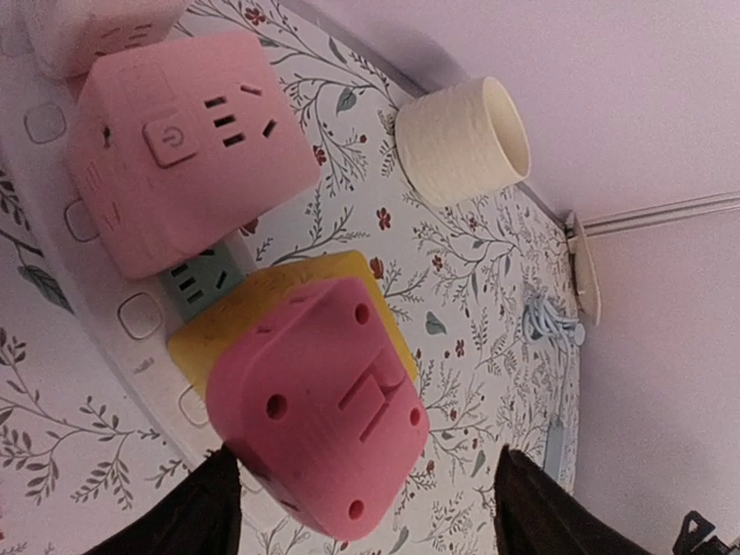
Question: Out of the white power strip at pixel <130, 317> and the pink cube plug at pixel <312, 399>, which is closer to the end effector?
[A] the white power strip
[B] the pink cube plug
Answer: B

